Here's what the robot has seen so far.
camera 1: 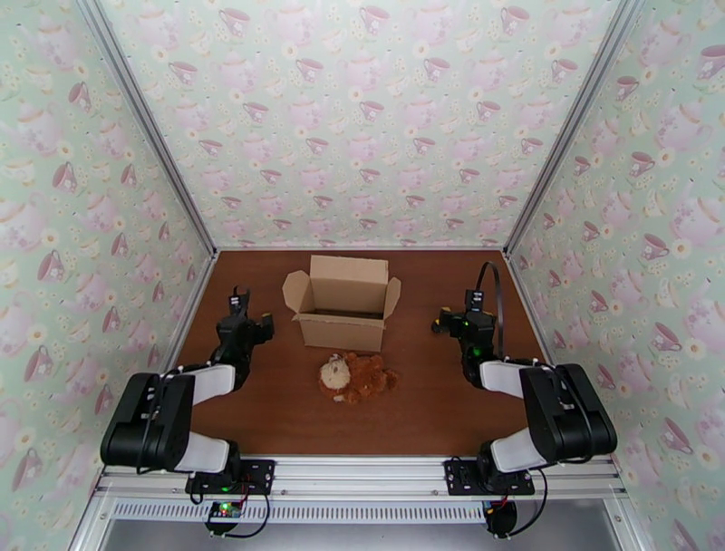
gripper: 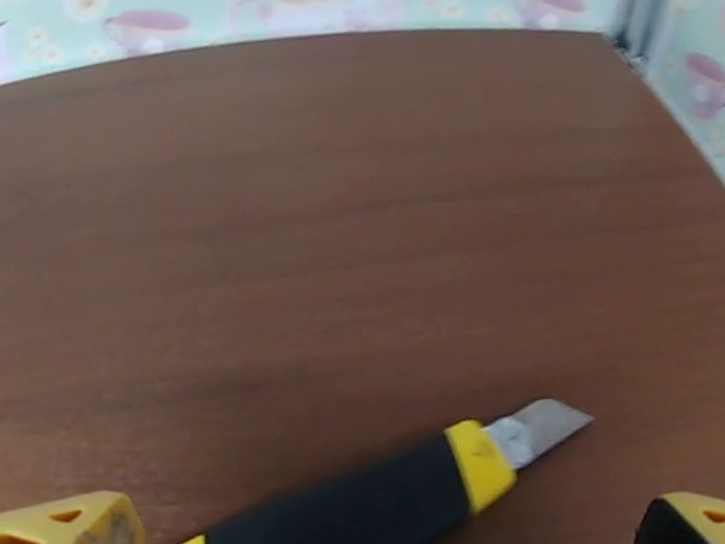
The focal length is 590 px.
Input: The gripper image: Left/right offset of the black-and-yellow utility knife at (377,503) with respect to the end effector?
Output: 8 millimetres left
